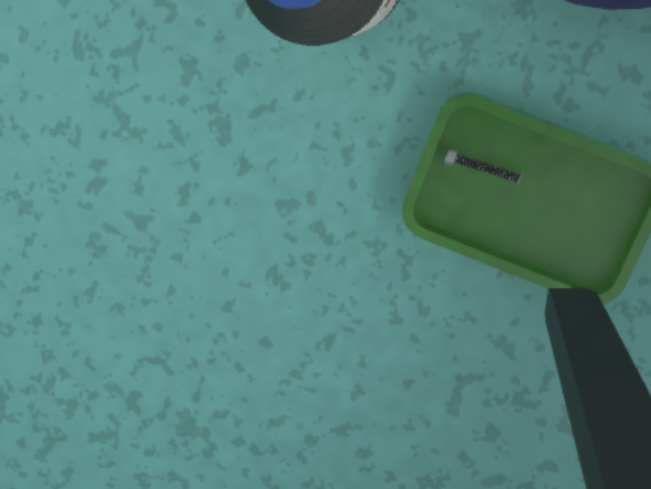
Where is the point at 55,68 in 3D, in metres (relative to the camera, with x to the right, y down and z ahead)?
(-0.148, -0.097, 0.566)

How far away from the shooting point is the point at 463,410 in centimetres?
57.8

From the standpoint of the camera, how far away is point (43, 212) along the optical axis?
588 millimetres

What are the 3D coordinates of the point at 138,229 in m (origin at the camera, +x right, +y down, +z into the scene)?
(-0.105, -0.009, 0.581)

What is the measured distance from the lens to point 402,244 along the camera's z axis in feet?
1.838

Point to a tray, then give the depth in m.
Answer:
[553, 207], 0.539 m

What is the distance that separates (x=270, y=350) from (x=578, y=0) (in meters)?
0.253

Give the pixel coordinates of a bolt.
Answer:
[480,166]

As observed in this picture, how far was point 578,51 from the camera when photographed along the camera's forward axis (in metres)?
0.521

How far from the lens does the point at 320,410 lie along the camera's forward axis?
1.941 ft

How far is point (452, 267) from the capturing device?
0.559m

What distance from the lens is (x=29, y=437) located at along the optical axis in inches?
24.61

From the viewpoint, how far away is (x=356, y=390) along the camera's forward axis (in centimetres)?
58.5
